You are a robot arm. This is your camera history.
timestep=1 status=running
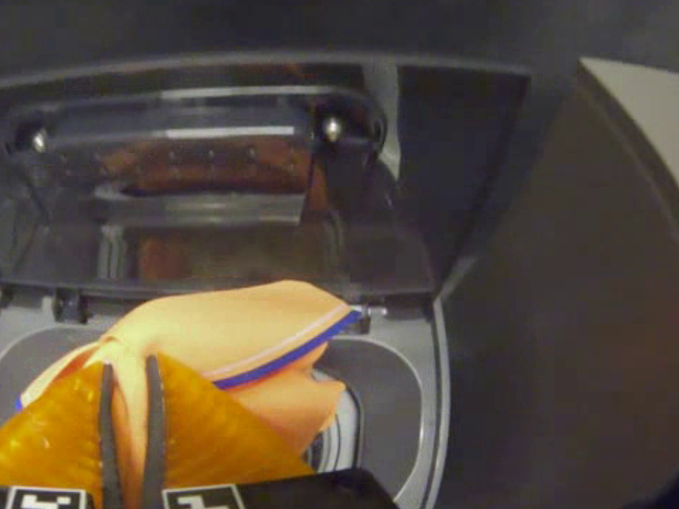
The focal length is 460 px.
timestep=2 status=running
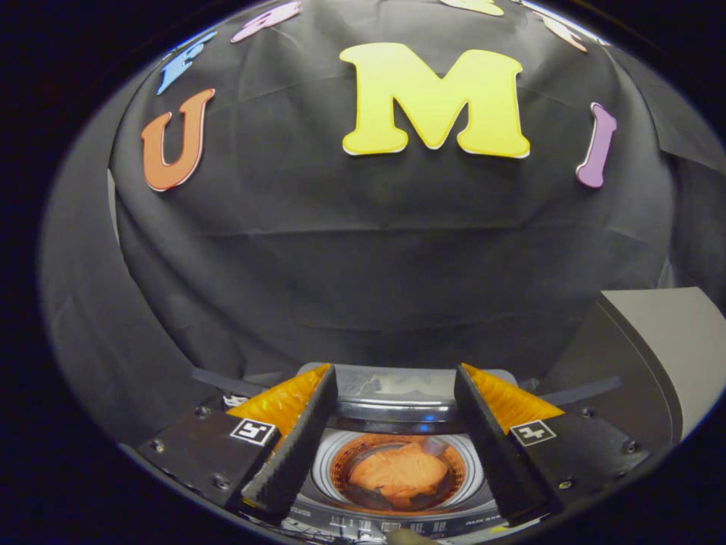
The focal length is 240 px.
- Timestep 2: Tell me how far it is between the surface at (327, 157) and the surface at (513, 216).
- 41.0 cm
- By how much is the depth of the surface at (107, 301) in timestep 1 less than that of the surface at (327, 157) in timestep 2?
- 10.2 cm
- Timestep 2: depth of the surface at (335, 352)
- 71.2 cm
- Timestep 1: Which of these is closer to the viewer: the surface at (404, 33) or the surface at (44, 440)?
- The surface at (44, 440)
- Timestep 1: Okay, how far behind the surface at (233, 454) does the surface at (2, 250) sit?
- 15.1 cm
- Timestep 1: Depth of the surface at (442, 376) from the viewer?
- 31.9 cm
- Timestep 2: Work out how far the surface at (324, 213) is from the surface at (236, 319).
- 47.6 cm
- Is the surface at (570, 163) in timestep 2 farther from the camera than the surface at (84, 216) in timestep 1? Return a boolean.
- True
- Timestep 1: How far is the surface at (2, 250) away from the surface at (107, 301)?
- 9.2 cm
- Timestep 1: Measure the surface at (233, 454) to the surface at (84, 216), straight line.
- 20.1 cm
